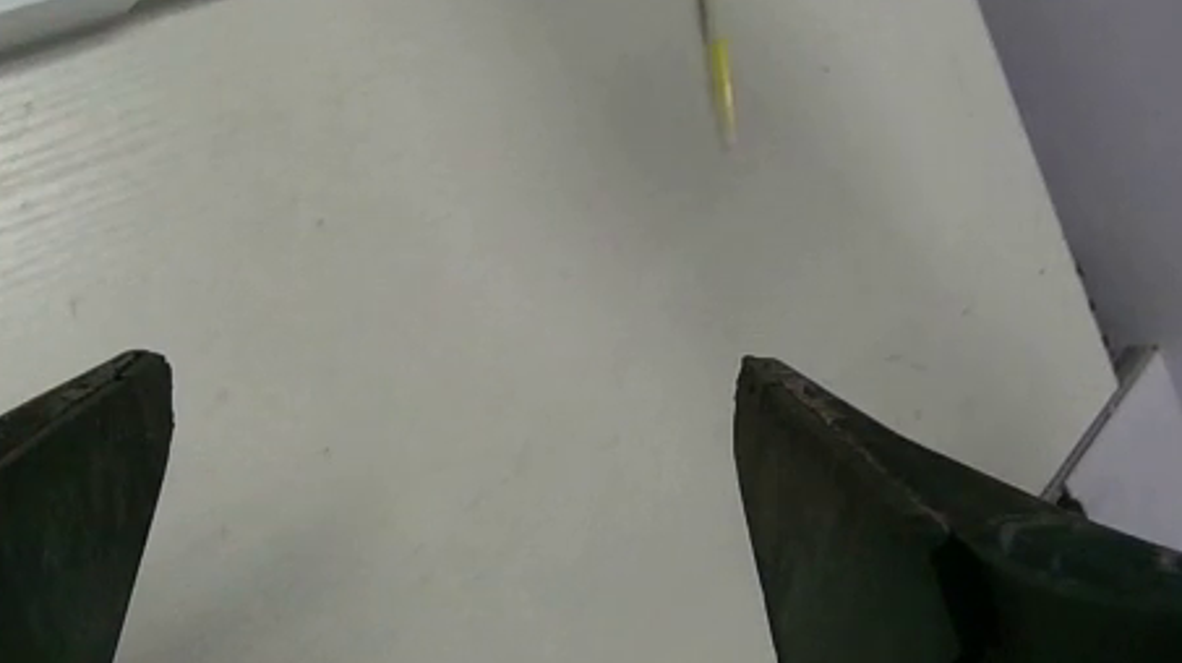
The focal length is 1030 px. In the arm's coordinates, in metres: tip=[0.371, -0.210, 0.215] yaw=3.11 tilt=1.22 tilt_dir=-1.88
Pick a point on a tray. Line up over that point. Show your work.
Tray: pixel (61, 19)
Where the gripper would land: (71, 447)
Gap right in the image ≈ -0.021 m
Gap up in the image ≈ 0.125 m
Image right, in the arm's axes = (cos(yaw), sin(yaw)) = (cos(3.11), sin(3.11)) = (-1.000, 0.032)
Image up, in the arm's axes = (-sin(yaw), cos(yaw)) = (-0.032, -1.000)
Move = gap right × image right + gap up × image up = -0.021 × (-1.000, 0.032) + 0.125 × (-0.032, -1.000) = (0.017, -0.126) m
Target = tip + move = (0.371, -0.210) + (0.017, -0.126) = (0.388, -0.336) m
Distance to move = √(0.017² + (-0.126)²) = 0.127 m
Lined up already (within 0.02 m)? 0.127 ≥ 0.02, so no
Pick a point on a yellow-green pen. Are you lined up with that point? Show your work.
Yellow-green pen: pixel (711, 19)
Where the gripper would land: (71, 447)
Gap right in the image ≈ 0.281 m
Gap up in the image ≈ 0.219 m
Image right, in the arm's axes = (cos(yaw), sin(yaw)) = (cos(3.11), sin(3.11)) = (-1.000, 0.032)
Image up, in the arm's axes = (-sin(yaw), cos(yaw)) = (-0.032, -1.000)
Move = gap right × image right + gap up × image up = 0.281 × (-1.000, 0.032) + 0.219 × (-0.032, -1.000) = (-0.288, -0.210) m
Target = tip + move = (0.371, -0.210) + (-0.288, -0.210) = (0.083, -0.420) m
Distance to move = √((-0.288)² + (-0.210)²) = 0.356 m
Lined up (within 0.02 m)? 0.356 ≥ 0.02, so no
